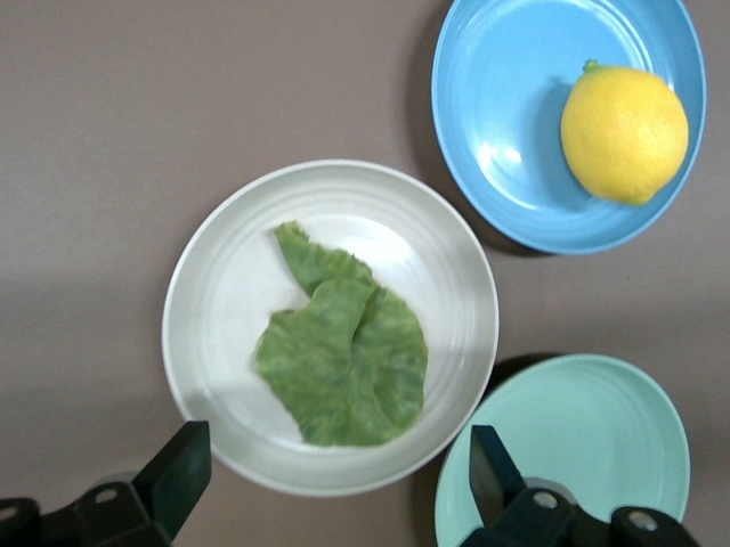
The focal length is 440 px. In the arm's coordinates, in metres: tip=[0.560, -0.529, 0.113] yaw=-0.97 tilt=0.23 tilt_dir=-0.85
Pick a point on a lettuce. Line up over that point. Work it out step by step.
Lettuce: at (348, 365)
Where the gripper would land: (313, 372)
Gap right in the image ≈ 0.022 m
Gap up in the image ≈ 0.003 m
Image right, in the arm's axes = (cos(yaw), sin(yaw)) = (cos(-0.97), sin(-0.97)) = (0.565, -0.825)
Image up, in the arm's axes = (-sin(yaw), cos(yaw)) = (0.825, 0.565)
Move = gap right × image right + gap up × image up = 0.022 × (0.565, -0.825) + 0.003 × (0.825, 0.565) = (0.015, -0.016) m
New position = tip + move = (0.560, -0.529) + (0.015, -0.016) = (0.575, -0.545) m
Distance to move = √(0.015² + (-0.016)²) = 0.022 m
Lined up already (within 0.02 m)? 0.022 ≥ 0.02, so no
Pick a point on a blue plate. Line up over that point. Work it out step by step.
Blue plate: at (501, 115)
Where the gripper would land: (313, 372)
Gap right in the image ≈ 0.127 m
Gap up in the image ≈ 0.159 m
Image right, in the arm's axes = (cos(yaw), sin(yaw)) = (cos(-0.97), sin(-0.97)) = (0.565, -0.825)
Image up, in the arm's axes = (-sin(yaw), cos(yaw)) = (0.825, 0.565)
Move = gap right × image right + gap up × image up = 0.127 × (0.565, -0.825) + 0.159 × (0.825, 0.565) = (0.203, -0.015) m
New position = tip + move = (0.560, -0.529) + (0.203, -0.015) = (0.763, -0.544) m
Distance to move = √(0.203² + (-0.015)²) = 0.204 m
Lined up already (within 0.02 m)? 0.204 ≥ 0.02, so no
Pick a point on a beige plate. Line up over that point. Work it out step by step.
Beige plate: at (218, 286)
Where the gripper would land: (313, 372)
Gap right in the image ≈ -0.052 m
Gap up in the image ≈ 0.054 m
Image right, in the arm's axes = (cos(yaw), sin(yaw)) = (cos(-0.97), sin(-0.97)) = (0.565, -0.825)
Image up, in the arm's axes = (-sin(yaw), cos(yaw)) = (0.825, 0.565)
Move = gap right × image right + gap up × image up = -0.052 × (0.565, -0.825) + 0.054 × (0.825, 0.565) = (0.015, 0.073) m
New position = tip + move = (0.560, -0.529) + (0.015, 0.073) = (0.575, -0.456) m
Distance to move = √(0.015² + 0.073²) = 0.075 m
Lined up already (within 0.02 m)? 0.075 ≥ 0.02, so no
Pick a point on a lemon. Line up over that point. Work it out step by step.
Lemon: at (624, 132)
Where the gripper would land: (313, 372)
Gap right in the image ≈ 0.177 m
Gap up in the image ≈ 0.137 m
Image right, in the arm's axes = (cos(yaw), sin(yaw)) = (cos(-0.97), sin(-0.97)) = (0.565, -0.825)
Image up, in the arm's axes = (-sin(yaw), cos(yaw)) = (0.825, 0.565)
Move = gap right × image right + gap up × image up = 0.177 × (0.565, -0.825) + 0.137 × (0.825, 0.565) = (0.213, -0.069) m
New position = tip + move = (0.560, -0.529) + (0.213, -0.069) = (0.773, -0.598) m
Distance to move = √(0.213² + (-0.069)²) = 0.224 m
Lined up already (within 0.02 m)? 0.224 ≥ 0.02, so no
